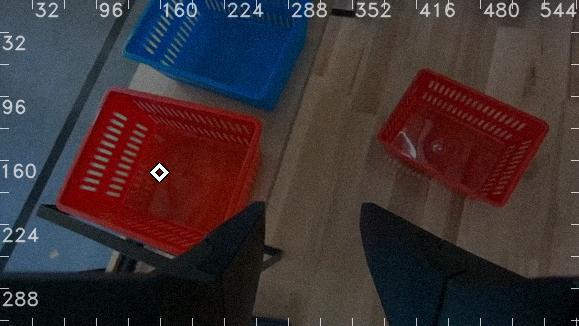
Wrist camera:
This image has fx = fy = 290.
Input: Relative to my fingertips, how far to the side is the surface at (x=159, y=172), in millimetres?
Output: Roughly 143 mm left for the surface at (x=159, y=172).
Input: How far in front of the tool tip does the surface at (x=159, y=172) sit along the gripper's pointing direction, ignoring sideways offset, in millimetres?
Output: About 175 mm, forward only.
